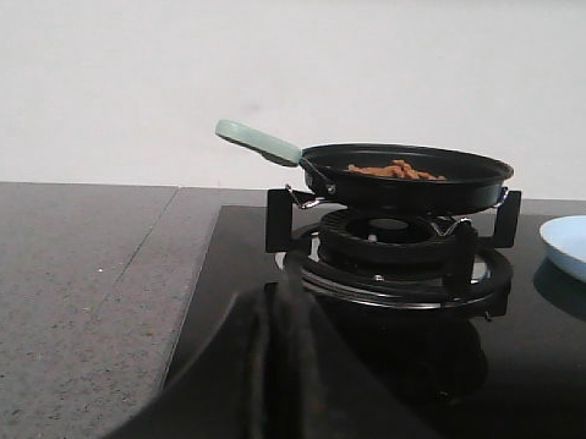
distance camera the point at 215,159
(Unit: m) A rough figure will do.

It's about 0.74 m away.

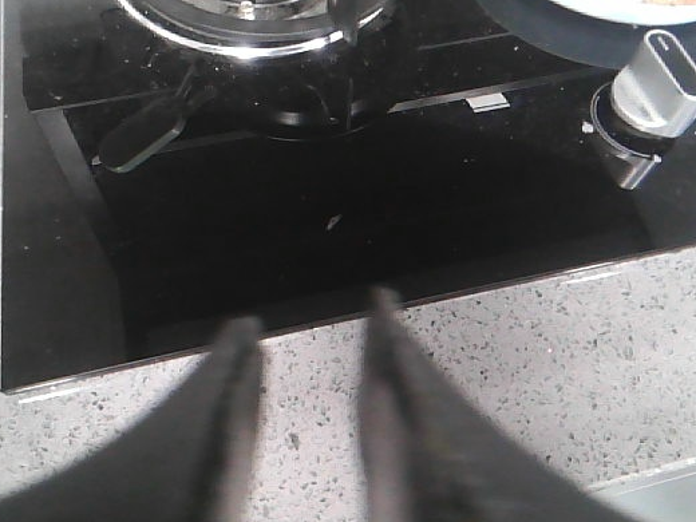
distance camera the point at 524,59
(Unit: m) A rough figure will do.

It's about 0.36 m away.

